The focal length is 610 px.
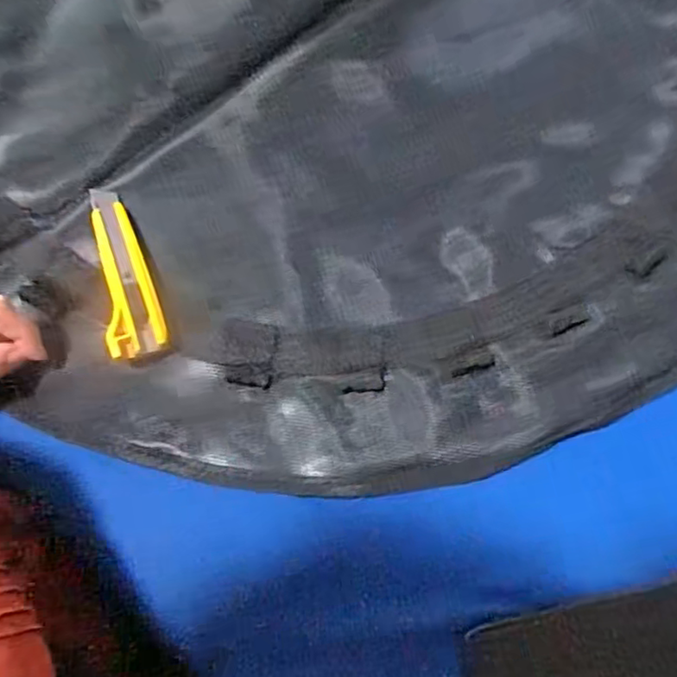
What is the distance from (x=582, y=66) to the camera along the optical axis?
0.569 meters

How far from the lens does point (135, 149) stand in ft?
1.699

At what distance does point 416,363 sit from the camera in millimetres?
445

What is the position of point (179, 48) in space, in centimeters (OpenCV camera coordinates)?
(-14.4, -26.2, 54.9)

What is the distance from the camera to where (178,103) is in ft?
1.753

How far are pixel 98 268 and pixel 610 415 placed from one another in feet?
1.305

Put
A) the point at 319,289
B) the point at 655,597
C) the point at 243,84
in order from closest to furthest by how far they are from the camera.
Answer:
the point at 655,597 → the point at 319,289 → the point at 243,84

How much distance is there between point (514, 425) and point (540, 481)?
0.042 m

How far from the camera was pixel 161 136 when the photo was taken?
0.522 metres

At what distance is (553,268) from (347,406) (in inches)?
7.70

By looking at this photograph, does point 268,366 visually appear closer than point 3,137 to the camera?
Yes

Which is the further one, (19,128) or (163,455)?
(19,128)

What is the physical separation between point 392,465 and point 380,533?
0.046m

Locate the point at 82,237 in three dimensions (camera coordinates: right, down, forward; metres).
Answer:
(-0.203, -0.080, 0.482)

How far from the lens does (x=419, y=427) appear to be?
43.4 centimetres

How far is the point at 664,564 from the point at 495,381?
159 millimetres

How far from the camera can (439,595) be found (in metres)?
0.399

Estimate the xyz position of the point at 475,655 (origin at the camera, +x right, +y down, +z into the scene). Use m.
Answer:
(0.086, 0.201, 0.384)

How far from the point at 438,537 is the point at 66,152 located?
1.412 ft

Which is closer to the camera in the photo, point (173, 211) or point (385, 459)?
point (385, 459)

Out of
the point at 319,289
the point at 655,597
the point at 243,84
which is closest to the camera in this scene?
the point at 655,597

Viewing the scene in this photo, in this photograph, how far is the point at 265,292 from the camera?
480 millimetres

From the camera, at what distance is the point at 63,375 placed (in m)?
0.448
